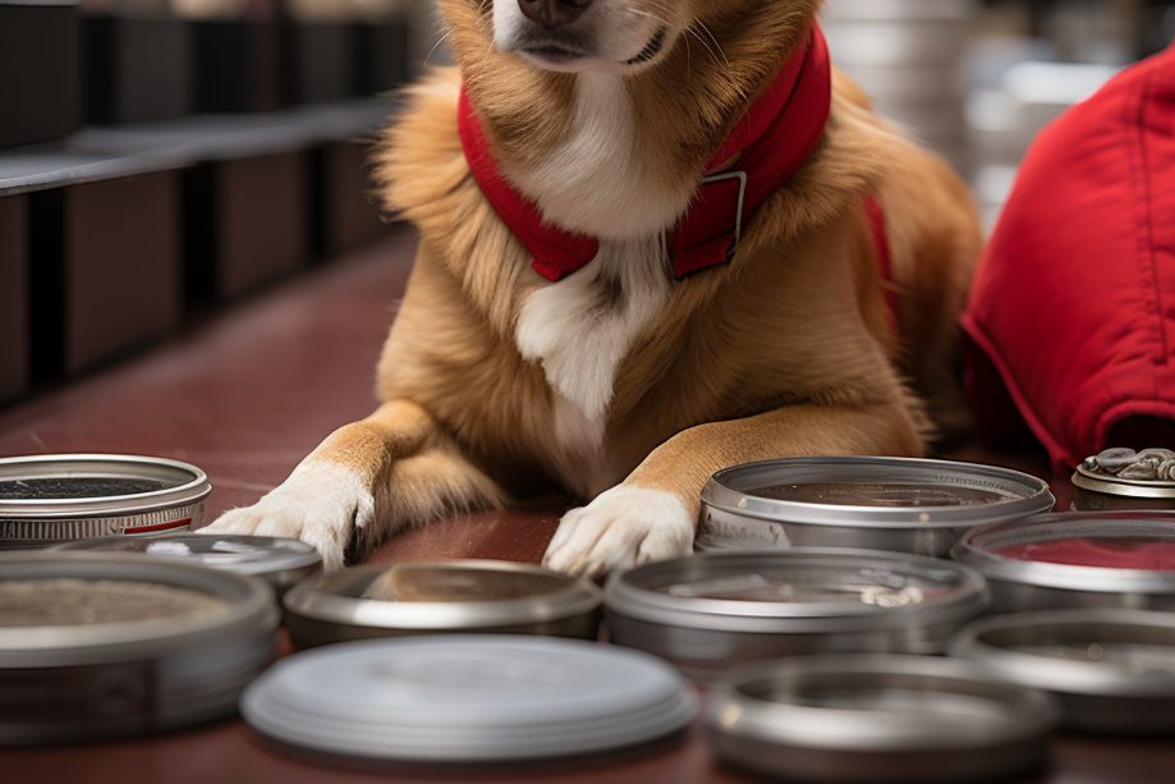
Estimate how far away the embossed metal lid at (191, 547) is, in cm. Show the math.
Edge pixels: (64, 542), (291, 587)
Real size ~ 6.9 cm
Size in pixels = sqrt((291 - 64)**2 + (587 - 542)**2) = 231 px
Focal length ~ 2540 px
Depth = focal length * real size / size in pixels = 2540 * 6.9 / 231 = 75.9 cm
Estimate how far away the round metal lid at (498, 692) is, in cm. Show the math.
Edge pixels: (239, 709), (693, 689)
Real size ~ 11.4 cm
Size in pixels = sqrt((693 - 239)**2 + (709 - 689)**2) = 454 px
Depth = focal length * real size / size in pixels = 2540 * 11.4 / 454 = 63.8 cm
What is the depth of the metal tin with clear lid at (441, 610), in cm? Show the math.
Edge pixels: (282, 608), (602, 598)
Real size ~ 9.0 cm
Size in pixels = sqrt((602 - 282)**2 + (608 - 598)**2) = 320 px
Depth = focal length * real size / size in pixels = 2540 * 9.0 / 320 = 71.4 cm
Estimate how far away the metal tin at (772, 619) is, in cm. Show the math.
Edge pixels: (606, 624), (985, 586)
Real size ~ 10.5 cm
Size in pixels = sqrt((985 - 606)**2 + (624 - 586)**2) = 381 px
Depth = focal length * real size / size in pixels = 2540 * 10.5 / 381 = 70.0 cm
